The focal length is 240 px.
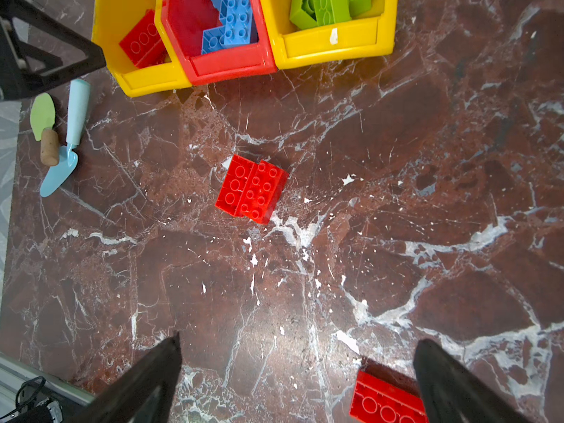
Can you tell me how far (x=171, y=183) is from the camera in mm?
356

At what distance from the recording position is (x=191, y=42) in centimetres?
29.9

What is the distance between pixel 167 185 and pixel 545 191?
0.424 meters

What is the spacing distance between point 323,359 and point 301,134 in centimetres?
23.4

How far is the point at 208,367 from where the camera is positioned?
309 mm

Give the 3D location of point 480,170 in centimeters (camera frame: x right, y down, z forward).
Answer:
(18.1, -3.5, 20.8)

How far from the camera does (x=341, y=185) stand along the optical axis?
25.7cm

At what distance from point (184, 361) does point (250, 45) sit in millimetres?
373

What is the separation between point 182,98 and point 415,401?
1.436 feet

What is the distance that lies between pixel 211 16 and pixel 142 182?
24.0 centimetres

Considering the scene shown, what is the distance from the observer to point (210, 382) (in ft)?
1.004

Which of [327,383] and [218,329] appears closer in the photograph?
[327,383]

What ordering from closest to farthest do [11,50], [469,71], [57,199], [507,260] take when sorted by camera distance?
[11,50] → [507,260] → [469,71] → [57,199]

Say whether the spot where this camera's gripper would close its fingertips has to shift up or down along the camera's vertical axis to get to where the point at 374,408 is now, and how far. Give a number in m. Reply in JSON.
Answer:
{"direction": "down", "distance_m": 0.116}

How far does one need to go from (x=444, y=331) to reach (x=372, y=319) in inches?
2.48

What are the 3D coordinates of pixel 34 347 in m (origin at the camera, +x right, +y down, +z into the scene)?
(-0.457, 0.235, 0.464)

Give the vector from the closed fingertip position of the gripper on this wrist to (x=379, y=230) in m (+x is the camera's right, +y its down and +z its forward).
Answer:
(0.094, -0.033, 0.144)

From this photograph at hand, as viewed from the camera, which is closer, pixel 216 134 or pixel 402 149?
pixel 402 149

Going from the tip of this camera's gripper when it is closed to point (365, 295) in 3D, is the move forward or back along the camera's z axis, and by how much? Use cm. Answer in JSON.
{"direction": "forward", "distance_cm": 14.5}

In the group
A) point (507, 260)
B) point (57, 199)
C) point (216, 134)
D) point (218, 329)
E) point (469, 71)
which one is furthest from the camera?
point (57, 199)

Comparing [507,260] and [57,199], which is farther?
[57,199]

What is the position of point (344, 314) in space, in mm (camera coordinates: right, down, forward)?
(66, 101, 246)

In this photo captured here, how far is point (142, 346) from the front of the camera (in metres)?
0.356

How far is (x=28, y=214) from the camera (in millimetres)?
504

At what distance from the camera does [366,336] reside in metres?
0.236

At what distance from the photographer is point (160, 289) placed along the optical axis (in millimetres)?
349

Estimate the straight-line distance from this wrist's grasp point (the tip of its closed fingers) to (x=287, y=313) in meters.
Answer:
0.186
